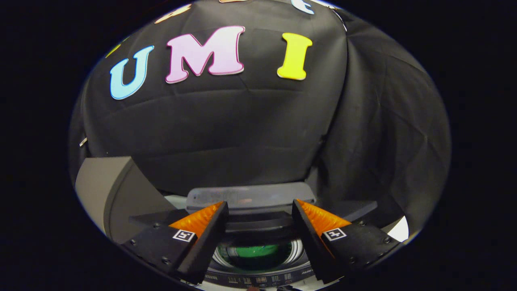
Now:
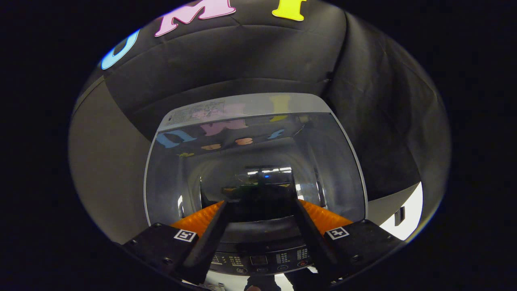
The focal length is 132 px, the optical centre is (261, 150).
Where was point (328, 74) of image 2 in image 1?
[323, 137]
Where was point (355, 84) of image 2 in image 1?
[346, 145]
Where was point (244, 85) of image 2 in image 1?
[247, 152]
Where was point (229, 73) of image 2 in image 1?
[235, 141]
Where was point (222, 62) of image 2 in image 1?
[229, 130]
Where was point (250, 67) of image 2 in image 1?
[253, 136]
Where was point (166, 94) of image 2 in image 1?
[177, 150]
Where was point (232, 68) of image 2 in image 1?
[237, 136]
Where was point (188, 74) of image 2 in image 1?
[198, 137]
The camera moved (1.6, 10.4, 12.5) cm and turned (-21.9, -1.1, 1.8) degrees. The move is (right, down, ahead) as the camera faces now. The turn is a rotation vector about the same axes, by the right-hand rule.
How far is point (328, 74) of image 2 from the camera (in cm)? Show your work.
In image 1: (323, 137)
Lens distortion: too large to triangulate
Depth: about 59.1 cm
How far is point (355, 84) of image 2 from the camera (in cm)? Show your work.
In image 1: (346, 145)
Lens distortion: too large to triangulate
Depth: about 48.3 cm
